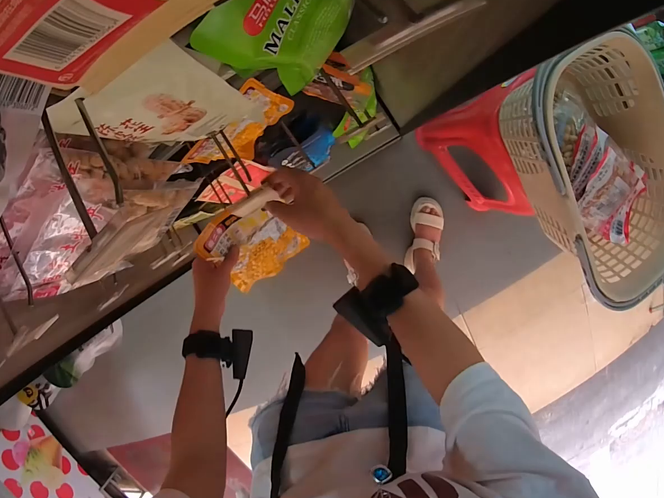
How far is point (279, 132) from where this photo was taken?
71.8cm

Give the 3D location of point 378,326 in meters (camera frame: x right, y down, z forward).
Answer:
(0.049, 0.080, 0.349)

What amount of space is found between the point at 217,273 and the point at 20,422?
16.67 inches

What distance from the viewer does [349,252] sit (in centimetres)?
33.4

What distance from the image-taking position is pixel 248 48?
0.202 meters

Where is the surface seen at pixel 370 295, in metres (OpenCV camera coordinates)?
(0.038, 0.045, 0.335)

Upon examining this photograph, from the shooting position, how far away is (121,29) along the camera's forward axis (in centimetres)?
7.6

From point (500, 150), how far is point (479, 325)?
2.995ft

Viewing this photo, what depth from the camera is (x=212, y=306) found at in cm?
45.4

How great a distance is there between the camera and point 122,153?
357 mm

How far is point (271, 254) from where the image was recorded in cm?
58.0

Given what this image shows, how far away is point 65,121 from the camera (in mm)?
215

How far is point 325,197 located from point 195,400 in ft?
0.919

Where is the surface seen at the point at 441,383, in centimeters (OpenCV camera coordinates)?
(11.4, 13.4, 31.9)

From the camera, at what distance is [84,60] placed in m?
0.082
